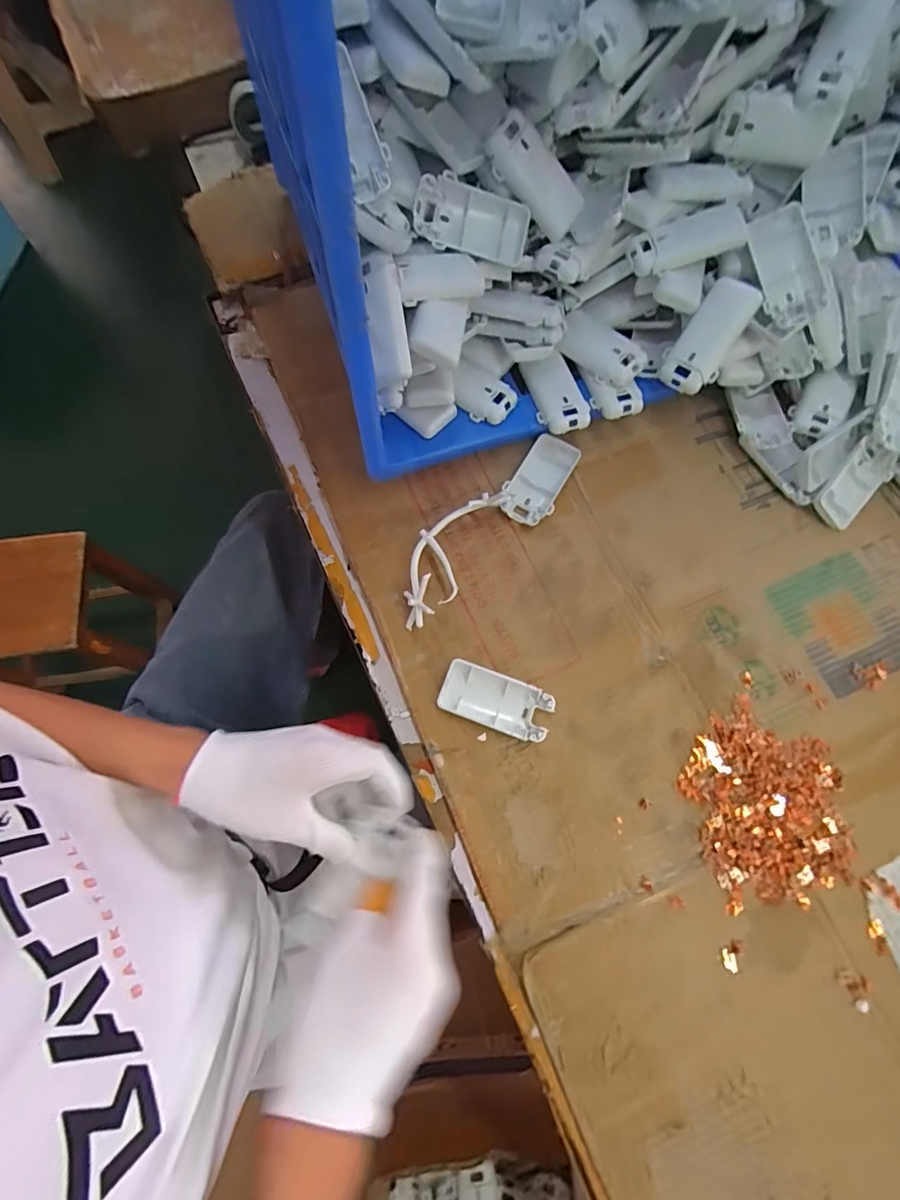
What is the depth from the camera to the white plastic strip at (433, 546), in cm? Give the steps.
Opposite edges: (471, 500), (408, 631)
Real size parallel to the image plane ≈ 13.6 cm
Apparent size = sqrt((471 - 408)^2 + (631 - 500)^2) = 145 px
Focal length ≈ 500 px
Depth = focal length * real size / apparent size = 500 * 13.6 / 145 = 46.9 cm
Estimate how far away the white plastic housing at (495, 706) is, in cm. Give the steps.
Opposite edges: (439, 690), (547, 731)
Real size parallel to the image plane ≈ 10.1 cm
Apparent size = sqrt((547 - 439)^2 + (731 - 690)^2) = 116 px
Depth = focal length * real size / apparent size = 500 * 10.1 / 116 = 43.5 cm
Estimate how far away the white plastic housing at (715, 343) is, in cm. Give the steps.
Opposite edges: (747, 283), (675, 389)
Real size parallel to the image plane ≈ 11.8 cm
Apparent size = sqrt((747 - 675)^2 + (389 - 283)^2) = 128 px
Depth = focal length * real size / apparent size = 500 * 11.8 / 128 = 46.1 cm
